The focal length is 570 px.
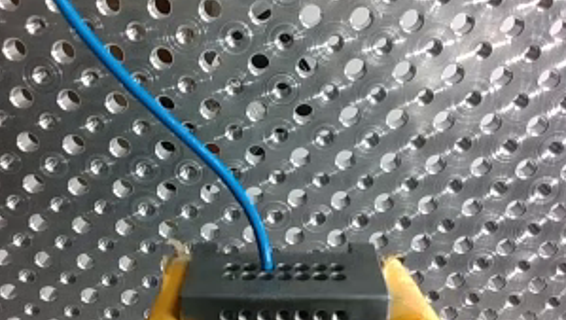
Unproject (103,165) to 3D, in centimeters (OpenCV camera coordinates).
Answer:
(-8.1, 0.3, 25.7)

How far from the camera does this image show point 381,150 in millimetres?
253

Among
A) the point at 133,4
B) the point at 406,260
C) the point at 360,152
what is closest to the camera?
the point at 133,4

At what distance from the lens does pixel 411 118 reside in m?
0.248

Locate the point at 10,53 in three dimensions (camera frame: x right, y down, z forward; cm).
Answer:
(-11.2, -4.3, 23.8)

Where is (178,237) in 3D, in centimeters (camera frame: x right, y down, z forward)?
(-5.0, 3.7, 27.0)

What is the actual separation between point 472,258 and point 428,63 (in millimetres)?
98

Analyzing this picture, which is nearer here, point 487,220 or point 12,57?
point 12,57

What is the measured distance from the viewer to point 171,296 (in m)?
0.117

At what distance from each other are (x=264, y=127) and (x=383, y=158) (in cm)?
5.5

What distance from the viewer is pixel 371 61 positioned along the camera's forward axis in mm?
239

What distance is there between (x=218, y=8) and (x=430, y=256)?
15.0 cm

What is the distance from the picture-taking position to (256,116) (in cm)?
24.8

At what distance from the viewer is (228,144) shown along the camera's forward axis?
252 millimetres

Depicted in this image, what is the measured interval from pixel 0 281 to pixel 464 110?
0.234 m

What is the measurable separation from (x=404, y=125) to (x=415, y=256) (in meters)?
0.067

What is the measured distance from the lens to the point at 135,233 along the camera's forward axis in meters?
0.269

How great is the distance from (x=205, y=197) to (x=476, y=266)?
0.135 metres

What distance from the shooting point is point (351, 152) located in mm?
254

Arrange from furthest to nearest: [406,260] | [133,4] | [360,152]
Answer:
[406,260], [360,152], [133,4]

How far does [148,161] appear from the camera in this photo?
255 mm

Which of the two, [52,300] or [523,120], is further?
[52,300]
